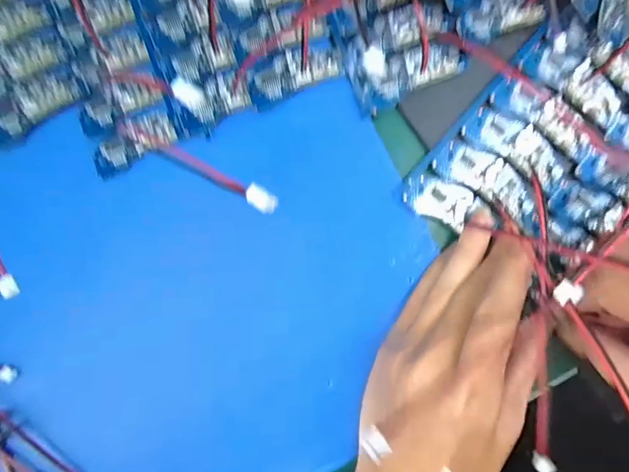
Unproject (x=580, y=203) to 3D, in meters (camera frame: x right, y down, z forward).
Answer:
(0.155, -0.019, 0.221)

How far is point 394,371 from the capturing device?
0.665ft

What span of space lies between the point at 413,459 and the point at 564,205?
0.515ft

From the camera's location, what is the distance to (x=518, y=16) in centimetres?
21.5

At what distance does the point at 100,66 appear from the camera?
9.77 inches

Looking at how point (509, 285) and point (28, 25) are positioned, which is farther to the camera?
point (28, 25)

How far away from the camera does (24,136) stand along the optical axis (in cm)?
25.2

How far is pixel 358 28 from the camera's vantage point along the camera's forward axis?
0.23m

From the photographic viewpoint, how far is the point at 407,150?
239 millimetres

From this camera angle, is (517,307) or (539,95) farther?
(539,95)

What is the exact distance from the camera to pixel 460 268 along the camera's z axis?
211mm

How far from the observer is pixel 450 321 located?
0.19 meters

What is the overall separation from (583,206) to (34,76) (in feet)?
1.08

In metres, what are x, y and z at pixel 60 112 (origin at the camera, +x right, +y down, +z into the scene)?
(-0.144, -0.073, 0.245)

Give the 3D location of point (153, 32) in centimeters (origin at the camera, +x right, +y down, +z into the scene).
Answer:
(-9.4, -12.1, 24.1)

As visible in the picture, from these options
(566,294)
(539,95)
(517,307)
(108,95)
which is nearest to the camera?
(566,294)

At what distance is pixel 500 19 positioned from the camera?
0.706 ft

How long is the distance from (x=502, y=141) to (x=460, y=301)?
9.8cm

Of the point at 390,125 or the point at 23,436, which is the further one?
the point at 23,436

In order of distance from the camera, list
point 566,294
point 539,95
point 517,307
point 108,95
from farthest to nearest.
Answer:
point 108,95
point 539,95
point 517,307
point 566,294

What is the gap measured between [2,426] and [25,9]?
0.792ft

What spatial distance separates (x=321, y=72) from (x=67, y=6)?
16.0cm

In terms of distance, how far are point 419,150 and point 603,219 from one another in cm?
11.2
